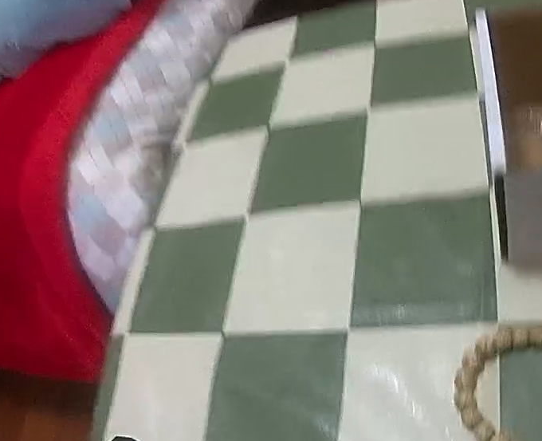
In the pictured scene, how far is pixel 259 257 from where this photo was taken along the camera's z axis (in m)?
0.295

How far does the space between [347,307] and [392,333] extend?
0.097ft

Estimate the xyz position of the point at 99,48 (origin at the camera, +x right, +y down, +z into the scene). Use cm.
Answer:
(-19.7, -19.6, 50.5)

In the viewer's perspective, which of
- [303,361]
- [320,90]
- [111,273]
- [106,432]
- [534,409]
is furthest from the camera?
[111,273]

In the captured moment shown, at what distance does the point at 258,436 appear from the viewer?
231 millimetres

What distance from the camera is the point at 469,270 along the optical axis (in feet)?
0.763

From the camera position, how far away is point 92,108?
44.7cm

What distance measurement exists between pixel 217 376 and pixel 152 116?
0.288 m

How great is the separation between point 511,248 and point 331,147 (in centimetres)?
14.5

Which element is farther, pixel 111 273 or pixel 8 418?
pixel 8 418

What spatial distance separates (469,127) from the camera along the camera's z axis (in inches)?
11.24

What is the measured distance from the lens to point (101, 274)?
0.419 m

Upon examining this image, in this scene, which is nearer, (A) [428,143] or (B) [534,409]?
(B) [534,409]

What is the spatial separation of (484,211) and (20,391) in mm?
1089

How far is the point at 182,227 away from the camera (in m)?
0.341

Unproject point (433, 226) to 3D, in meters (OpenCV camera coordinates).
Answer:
(0.088, 0.002, 0.257)

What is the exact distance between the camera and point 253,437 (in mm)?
231

